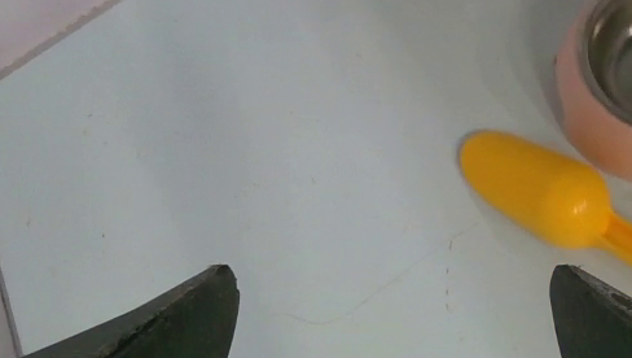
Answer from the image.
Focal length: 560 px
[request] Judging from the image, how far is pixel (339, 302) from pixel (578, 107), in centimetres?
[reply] The distance is about 22.5 centimetres.
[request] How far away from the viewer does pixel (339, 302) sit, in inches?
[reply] It's 16.6 inches away.
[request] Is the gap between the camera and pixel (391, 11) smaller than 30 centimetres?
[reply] no
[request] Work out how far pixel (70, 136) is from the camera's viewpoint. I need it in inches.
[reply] That's 22.6 inches.
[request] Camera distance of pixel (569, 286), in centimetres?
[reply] 12.4 centimetres, roughly.
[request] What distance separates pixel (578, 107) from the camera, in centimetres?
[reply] It's about 36.8 centimetres away.
